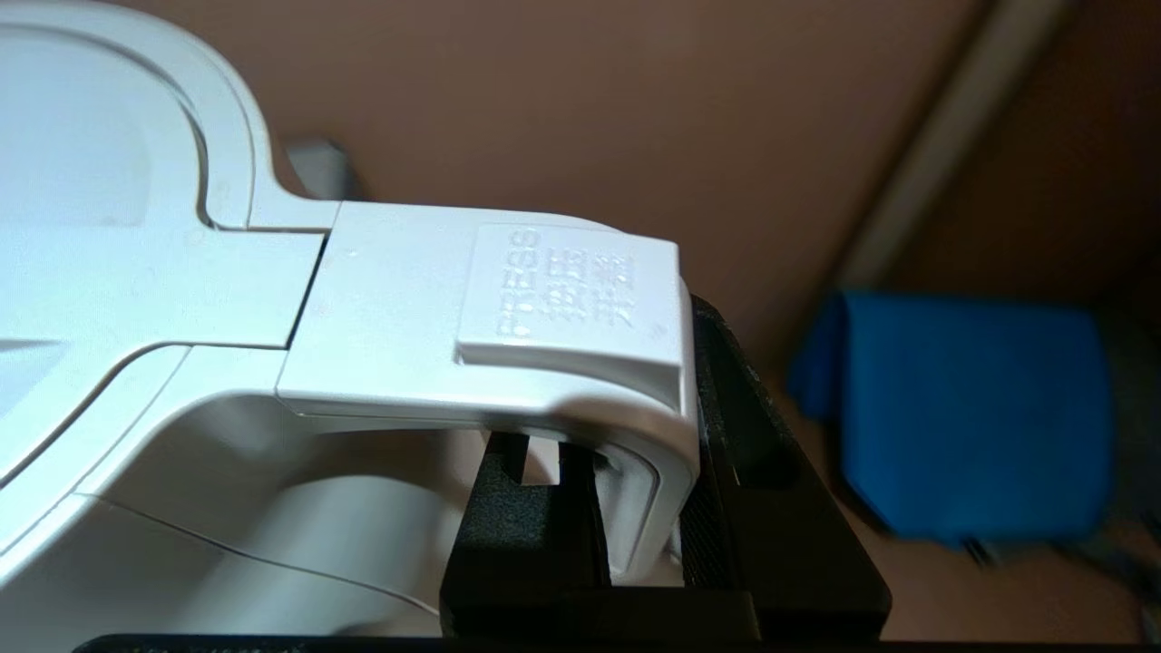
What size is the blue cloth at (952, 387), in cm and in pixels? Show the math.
Physical size: about 23.1 cm
Endpoints: (943, 540), (958, 300)
Apparent size = sqrt((958 - 943)^2 + (540 - 300)^2) = 240 px
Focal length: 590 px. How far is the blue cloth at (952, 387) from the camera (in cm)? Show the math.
Depth = focal length * physical size / apparent size = 590 * 23.1 / 240 = 56.8 cm
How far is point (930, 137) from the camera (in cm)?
48.3
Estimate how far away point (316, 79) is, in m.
0.369
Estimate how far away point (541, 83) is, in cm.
39.7
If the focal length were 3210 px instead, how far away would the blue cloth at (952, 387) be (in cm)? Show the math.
Depth = focal length * physical size / apparent size = 3210 * 23.1 / 240 = 309.0 cm
